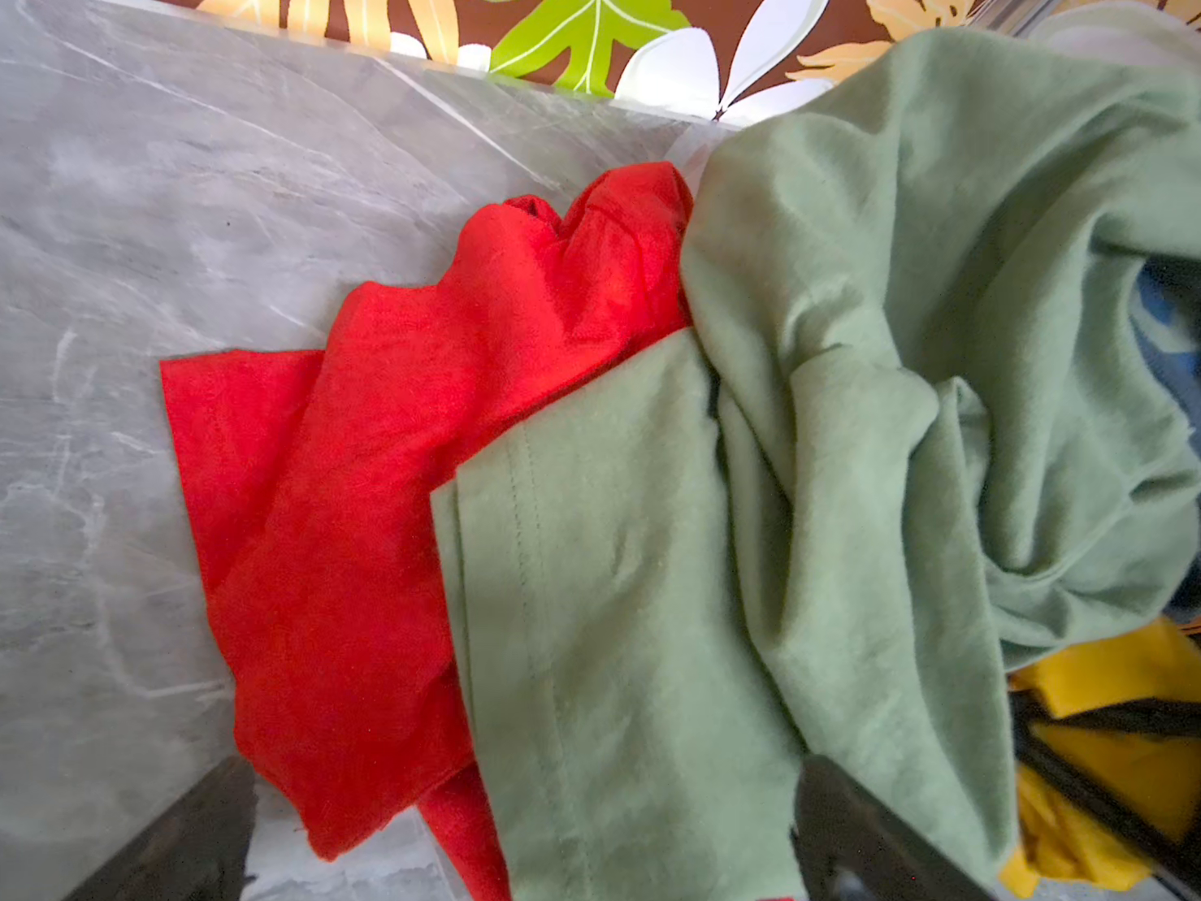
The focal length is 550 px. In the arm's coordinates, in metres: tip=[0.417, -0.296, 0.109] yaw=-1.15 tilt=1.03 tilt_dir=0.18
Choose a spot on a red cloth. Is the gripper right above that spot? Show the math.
Red cloth: at (318, 441)
Going straight down, the gripper lands at: (429, 805)
Error right in the image ≈ -0.044 m
Error up in the image ≈ 0.100 m
Image right, in the arm's axes = (cos(yaw), sin(yaw)) = (cos(-1.15), sin(-1.15)) = (0.408, -0.913)
Image up, in the arm's axes = (-sin(yaw), cos(yaw)) = (0.913, 0.408)
Move = error right × image right + error up × image up = -0.044 × (0.408, -0.913) + 0.100 × (0.913, 0.408) = (0.073, 0.081) m
Target = tip + move = (0.417, -0.296) + (0.073, 0.081) = (0.490, -0.215) m
Length of the move = √(0.073² + 0.081²) = 0.109 m
Lined up (within 0.02 m)? 0.109 ≥ 0.02, so no
